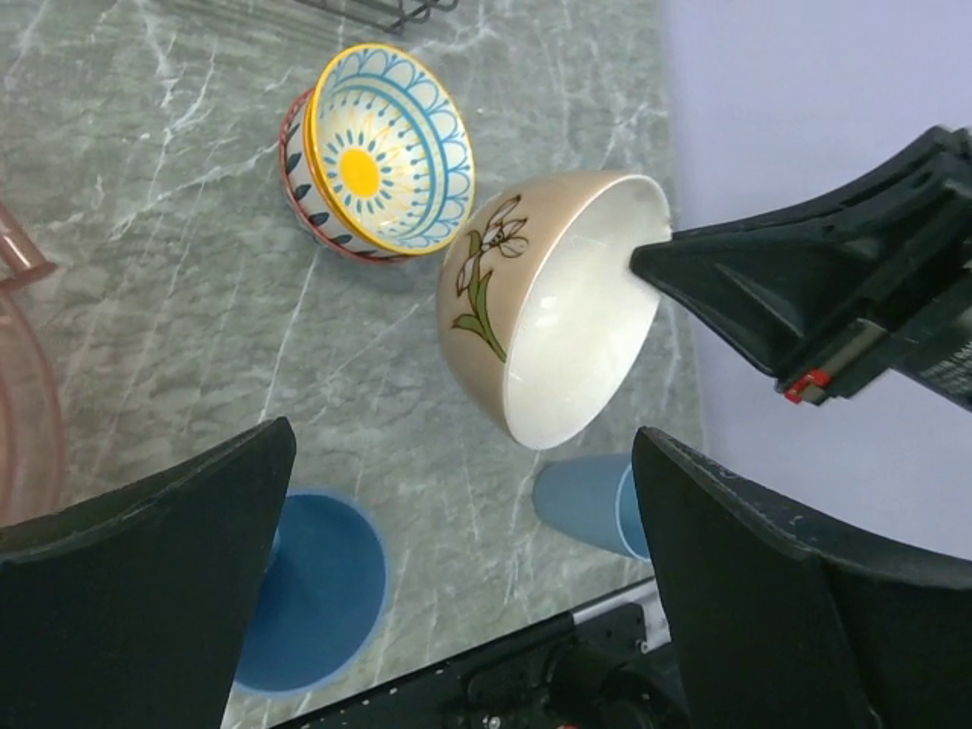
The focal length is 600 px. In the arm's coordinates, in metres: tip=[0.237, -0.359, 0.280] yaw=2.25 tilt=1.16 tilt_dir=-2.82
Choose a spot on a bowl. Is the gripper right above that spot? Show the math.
Bowl: at (380, 167)
Going straight down, the gripper lands at: (200, 446)
Error right in the picture ≈ 0.085 m
Error up in the picture ≈ 0.185 m
Picture right, in the arm's axes = (cos(yaw), sin(yaw)) = (cos(2.25), sin(2.25)) = (-0.628, 0.778)
Picture up, in the arm's axes = (-sin(yaw), cos(yaw)) = (-0.778, -0.628)
Move = error right * picture right + error up * picture up = 0.085 * (-0.628, 0.778) + 0.185 * (-0.778, -0.628) = (-0.197, -0.050) m
New position = tip + move = (0.237, -0.359) + (-0.197, -0.050) = (0.040, -0.409) m
Length of the move = sqrt((-0.197)^2 + (-0.050)^2) = 0.203 m
Lined up (within 0.02 m)? 0.203 >= 0.02, so no
